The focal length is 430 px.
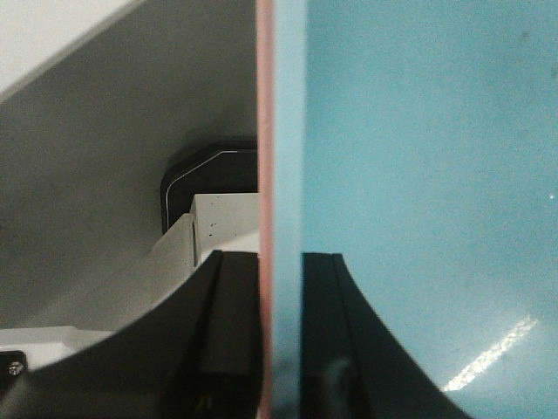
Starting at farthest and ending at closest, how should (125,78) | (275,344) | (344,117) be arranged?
(125,78)
(344,117)
(275,344)

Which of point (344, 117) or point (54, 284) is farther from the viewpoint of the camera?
point (54, 284)

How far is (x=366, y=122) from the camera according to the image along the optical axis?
178 millimetres

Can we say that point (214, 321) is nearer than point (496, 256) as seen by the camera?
Yes

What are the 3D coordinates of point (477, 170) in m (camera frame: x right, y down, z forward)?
(0.089, -0.008, 0.184)

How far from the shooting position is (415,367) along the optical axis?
0.071 metres

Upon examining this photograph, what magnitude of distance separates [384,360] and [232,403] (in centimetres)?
2.7

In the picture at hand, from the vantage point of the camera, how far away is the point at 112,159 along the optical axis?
3.407 ft

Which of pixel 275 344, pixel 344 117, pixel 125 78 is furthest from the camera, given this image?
pixel 125 78

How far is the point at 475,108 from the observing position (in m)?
0.181

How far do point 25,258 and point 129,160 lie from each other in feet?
1.201

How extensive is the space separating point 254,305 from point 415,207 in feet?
0.380

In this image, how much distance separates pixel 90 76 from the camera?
3.205 ft

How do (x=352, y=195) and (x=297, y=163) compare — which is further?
(x=352, y=195)

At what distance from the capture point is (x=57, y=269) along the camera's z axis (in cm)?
110.1

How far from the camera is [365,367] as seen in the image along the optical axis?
7.0cm

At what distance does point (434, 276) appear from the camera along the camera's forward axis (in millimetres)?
189

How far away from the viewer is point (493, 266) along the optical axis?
0.621ft

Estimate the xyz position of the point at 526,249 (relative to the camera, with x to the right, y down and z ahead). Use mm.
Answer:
(113, 26, 191)

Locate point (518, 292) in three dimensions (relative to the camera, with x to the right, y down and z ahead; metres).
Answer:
(0.110, 0.045, 0.191)

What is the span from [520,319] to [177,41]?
0.971 m

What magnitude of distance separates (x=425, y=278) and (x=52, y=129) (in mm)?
1008
